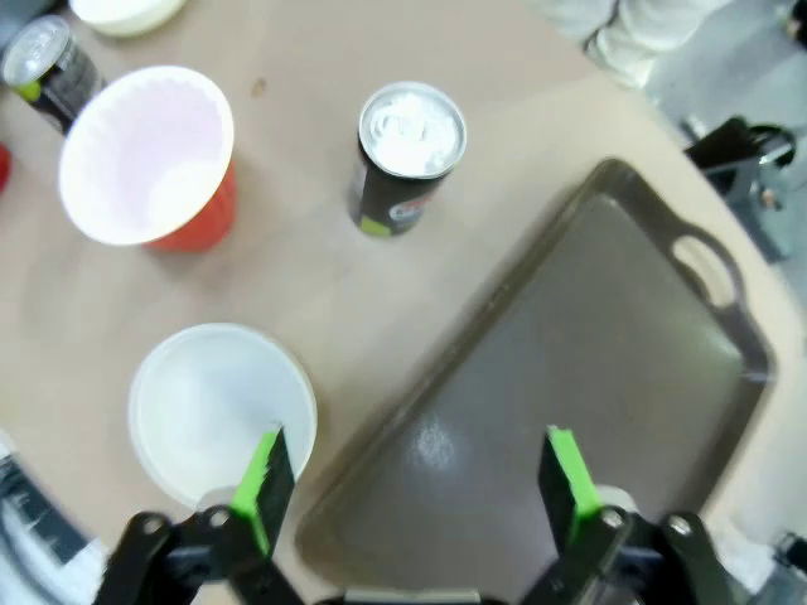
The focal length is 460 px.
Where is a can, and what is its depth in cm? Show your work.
Pixel: (412, 135)
Endpoints: (359, 155), (456, 164)
Size in the image = √((456 − 359)² + (164 − 155)²) = 97 px
Actual size ≈ 4.6 cm
Depth = focal length × actual size / size in the image = 460 × 4.6 / 97 = 21.8 cm
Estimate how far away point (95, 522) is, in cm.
26.6
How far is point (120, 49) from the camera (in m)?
0.292
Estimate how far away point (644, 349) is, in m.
0.342
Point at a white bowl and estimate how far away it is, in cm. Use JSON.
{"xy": [217, 385], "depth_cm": 28.9}
